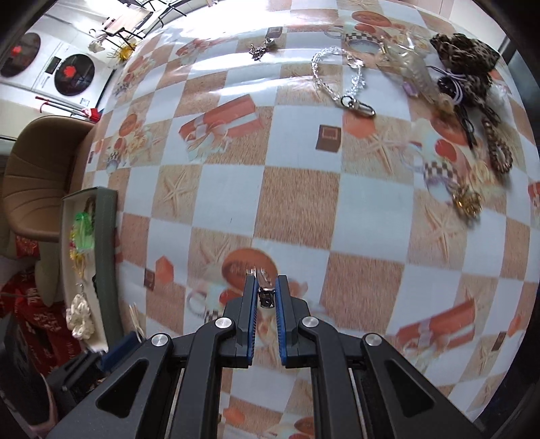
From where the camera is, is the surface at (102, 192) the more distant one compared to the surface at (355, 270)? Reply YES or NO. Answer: YES
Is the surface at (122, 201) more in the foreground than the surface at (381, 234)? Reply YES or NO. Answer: NO
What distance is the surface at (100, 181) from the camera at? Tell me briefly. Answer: Estimated at 27.0 centimetres.
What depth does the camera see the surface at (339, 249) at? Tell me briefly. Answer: About 15.9 centimetres from the camera.
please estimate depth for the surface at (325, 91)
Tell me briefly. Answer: It's roughly 16.1 centimetres from the lens.
